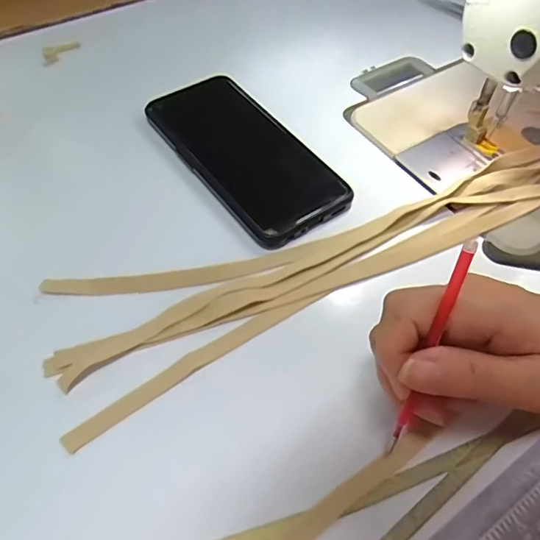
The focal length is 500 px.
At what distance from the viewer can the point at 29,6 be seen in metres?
0.467

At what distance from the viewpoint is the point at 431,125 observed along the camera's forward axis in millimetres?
398

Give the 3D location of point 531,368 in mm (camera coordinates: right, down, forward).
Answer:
(107, 40, 203)

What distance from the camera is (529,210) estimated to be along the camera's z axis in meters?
0.343

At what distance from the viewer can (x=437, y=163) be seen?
37.0 cm

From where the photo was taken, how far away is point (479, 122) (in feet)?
1.204

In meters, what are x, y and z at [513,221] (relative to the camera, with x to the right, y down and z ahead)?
(0.166, -0.033, 0.337)

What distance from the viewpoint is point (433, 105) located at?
1.340 feet

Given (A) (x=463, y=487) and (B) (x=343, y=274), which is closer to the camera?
(A) (x=463, y=487)

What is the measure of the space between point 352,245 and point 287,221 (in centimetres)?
4.5

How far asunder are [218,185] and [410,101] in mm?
186

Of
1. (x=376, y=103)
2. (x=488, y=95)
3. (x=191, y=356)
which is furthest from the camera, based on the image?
(x=376, y=103)

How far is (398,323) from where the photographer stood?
209 millimetres

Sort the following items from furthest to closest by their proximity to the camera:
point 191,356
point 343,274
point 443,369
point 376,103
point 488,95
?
1. point 376,103
2. point 488,95
3. point 343,274
4. point 191,356
5. point 443,369

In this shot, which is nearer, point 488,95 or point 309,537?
point 309,537

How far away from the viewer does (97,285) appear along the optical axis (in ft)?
0.951

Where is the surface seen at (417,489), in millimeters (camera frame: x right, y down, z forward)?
(70, 104, 235)

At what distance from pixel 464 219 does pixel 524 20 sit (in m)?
0.120

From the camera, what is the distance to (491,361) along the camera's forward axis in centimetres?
20.5

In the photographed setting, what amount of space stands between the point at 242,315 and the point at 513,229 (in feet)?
0.636

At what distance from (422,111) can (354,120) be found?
0.197 feet

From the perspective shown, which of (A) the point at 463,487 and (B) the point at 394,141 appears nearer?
(A) the point at 463,487

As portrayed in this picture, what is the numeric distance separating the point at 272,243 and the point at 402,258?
0.274ft
